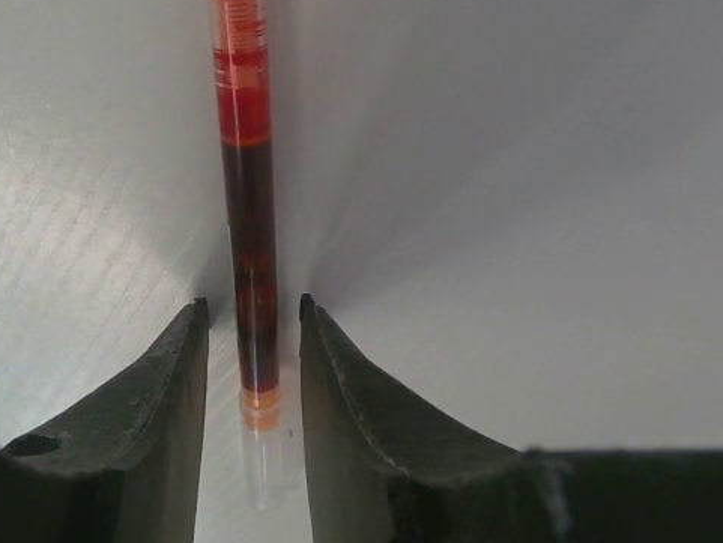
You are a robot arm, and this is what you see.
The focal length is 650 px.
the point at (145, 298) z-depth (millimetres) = 145
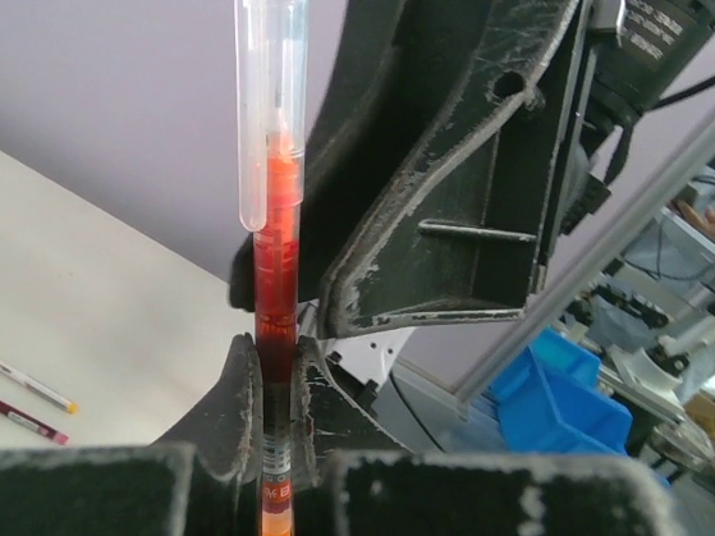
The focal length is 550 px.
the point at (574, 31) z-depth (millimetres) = 163
